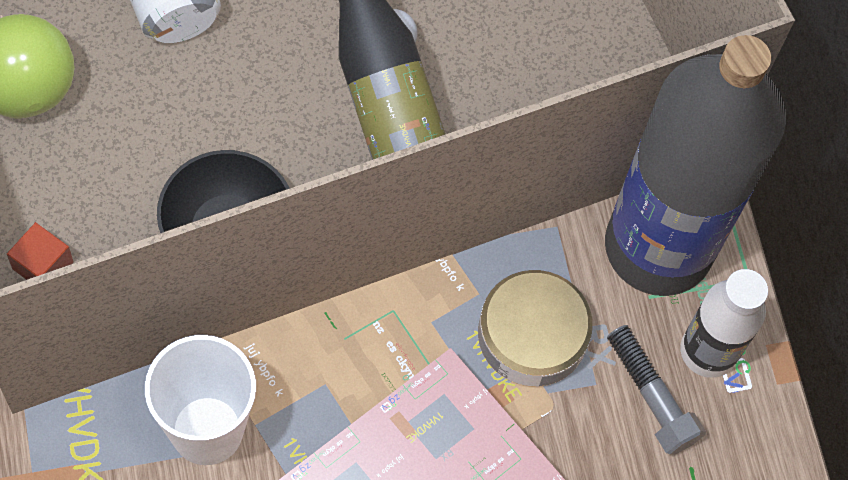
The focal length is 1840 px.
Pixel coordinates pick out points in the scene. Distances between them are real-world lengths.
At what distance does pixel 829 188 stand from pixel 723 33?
0.368m

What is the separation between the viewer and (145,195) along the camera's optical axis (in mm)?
1443

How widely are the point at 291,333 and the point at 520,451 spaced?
0.655 ft

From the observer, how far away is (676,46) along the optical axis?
1503 mm

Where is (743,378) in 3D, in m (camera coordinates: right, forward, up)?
(0.246, 1.418, -0.107)

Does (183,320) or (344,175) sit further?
(183,320)

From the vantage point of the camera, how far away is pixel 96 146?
57.35 inches

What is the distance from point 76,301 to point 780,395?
1.788 feet

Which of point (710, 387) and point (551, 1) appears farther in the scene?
point (551, 1)

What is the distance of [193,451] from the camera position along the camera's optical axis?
1.311 m

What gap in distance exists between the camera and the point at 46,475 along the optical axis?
4.443 feet

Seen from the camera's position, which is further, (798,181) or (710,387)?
(798,181)

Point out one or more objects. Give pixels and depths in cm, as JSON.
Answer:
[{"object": "cube", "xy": [38, 253], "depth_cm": 138.3}]

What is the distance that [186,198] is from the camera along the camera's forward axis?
143.1 cm

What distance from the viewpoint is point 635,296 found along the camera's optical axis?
1.439 meters

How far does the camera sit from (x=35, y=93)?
4.616ft

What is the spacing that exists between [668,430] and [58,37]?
554 mm

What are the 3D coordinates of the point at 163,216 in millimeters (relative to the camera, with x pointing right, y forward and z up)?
(-199, 1407, 18)
